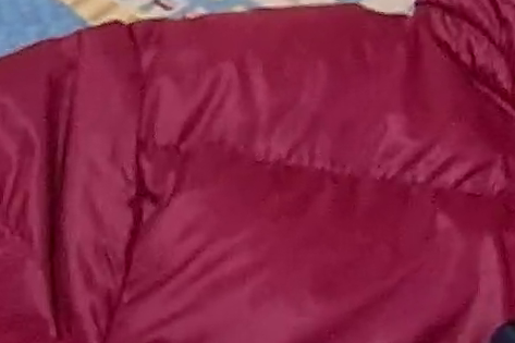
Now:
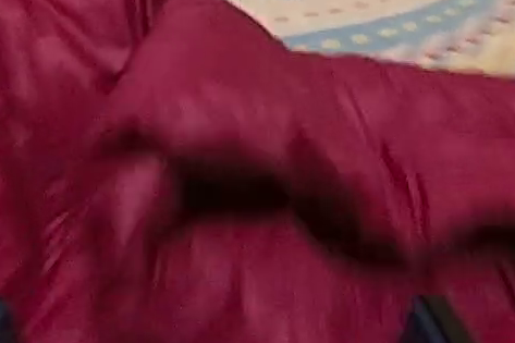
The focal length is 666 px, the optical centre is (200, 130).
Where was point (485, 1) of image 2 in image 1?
out of view
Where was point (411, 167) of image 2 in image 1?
moved
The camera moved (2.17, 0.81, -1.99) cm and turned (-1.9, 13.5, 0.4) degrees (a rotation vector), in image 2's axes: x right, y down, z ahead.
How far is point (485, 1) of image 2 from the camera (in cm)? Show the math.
Same point in image 1: out of view, so can't triangulate
Depth ≈ 26.1 cm
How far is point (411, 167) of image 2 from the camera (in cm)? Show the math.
Same point in image 1: it moved, so can't triangulate
Depth ≈ 14.1 cm
